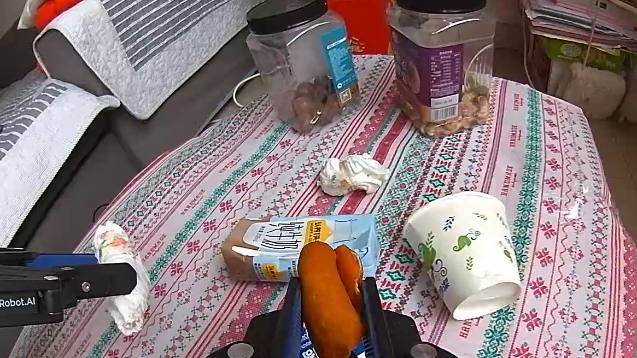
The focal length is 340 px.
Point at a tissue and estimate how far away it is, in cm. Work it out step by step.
Location: (354, 172)
Edges: (319, 177), (389, 171)
Size in the image = √((389 - 319)² + (177 - 171)²) = 70 px
True size ≈ 6.8 cm
Depth = focal length × true size / size in the image = 340 × 6.8 / 70 = 33.0 cm
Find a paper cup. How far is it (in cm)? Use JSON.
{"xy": [460, 234], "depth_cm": 22.3}
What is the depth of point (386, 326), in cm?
8.9
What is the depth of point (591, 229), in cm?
24.6
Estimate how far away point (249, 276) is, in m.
0.258
